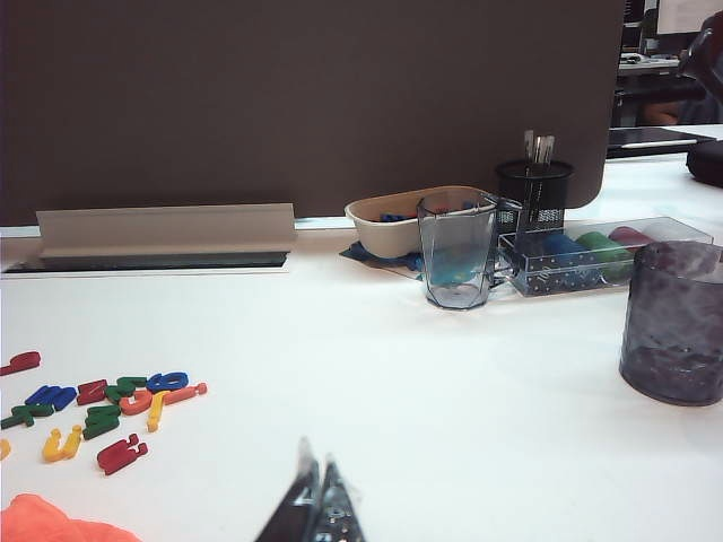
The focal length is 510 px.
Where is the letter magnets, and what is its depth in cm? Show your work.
Location: (109, 411)
Edges: (85, 424), (117, 419)
Size in pixels = sqrt((117 - 85)**2 + (424 - 419)**2) = 32 px
Physical size ~ 2.2 cm
Distance = focal length * physical size / size in pixels = 510 * 2.2 / 32 = 35.1 cm
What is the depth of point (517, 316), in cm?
49.3
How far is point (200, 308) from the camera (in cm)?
54.4
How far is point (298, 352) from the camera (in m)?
0.456
